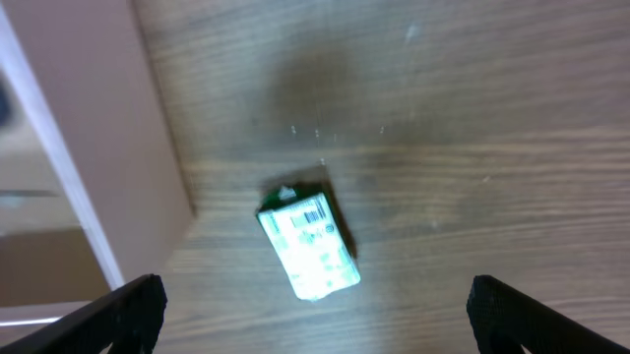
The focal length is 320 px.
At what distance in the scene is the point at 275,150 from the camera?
25.1 cm

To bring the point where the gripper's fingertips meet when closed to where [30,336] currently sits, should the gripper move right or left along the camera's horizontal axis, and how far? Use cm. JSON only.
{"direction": "left", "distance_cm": 5.3}

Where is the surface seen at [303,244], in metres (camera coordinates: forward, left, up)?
(0.251, 0.007, -0.054)

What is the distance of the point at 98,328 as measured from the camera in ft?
0.225

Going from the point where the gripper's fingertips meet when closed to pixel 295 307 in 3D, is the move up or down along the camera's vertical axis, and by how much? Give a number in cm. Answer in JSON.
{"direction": "down", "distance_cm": 9.5}

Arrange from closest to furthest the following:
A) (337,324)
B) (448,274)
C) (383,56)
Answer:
(383,56) < (448,274) < (337,324)

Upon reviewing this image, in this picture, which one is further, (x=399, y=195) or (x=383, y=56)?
(x=399, y=195)

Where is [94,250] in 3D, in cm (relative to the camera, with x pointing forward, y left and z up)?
(16.7, 11.5, -3.9)

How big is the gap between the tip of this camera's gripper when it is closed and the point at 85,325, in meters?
0.055

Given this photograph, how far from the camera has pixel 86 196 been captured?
0.504 feet

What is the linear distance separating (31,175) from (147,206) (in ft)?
0.464

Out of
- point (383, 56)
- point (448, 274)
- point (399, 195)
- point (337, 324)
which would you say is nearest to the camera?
point (383, 56)

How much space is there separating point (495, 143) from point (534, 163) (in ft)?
0.124

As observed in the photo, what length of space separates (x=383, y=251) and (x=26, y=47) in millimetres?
267

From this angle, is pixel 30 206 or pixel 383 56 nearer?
pixel 383 56

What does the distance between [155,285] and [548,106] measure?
0.272 metres

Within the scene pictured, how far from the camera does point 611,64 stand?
21.9 cm

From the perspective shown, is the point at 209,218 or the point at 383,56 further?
the point at 209,218

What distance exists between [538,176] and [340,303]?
0.206 metres

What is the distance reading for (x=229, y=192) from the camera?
26.6 cm

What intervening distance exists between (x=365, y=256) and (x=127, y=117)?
0.216 meters

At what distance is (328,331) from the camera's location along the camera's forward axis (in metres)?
0.327

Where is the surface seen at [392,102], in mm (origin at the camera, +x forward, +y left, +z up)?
(234, -59, 53)

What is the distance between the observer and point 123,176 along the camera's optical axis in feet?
0.597

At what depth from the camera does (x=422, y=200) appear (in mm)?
264

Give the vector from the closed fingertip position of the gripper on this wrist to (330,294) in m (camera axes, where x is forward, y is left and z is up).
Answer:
(0.213, -0.018, -0.080)

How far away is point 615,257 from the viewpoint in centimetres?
28.1
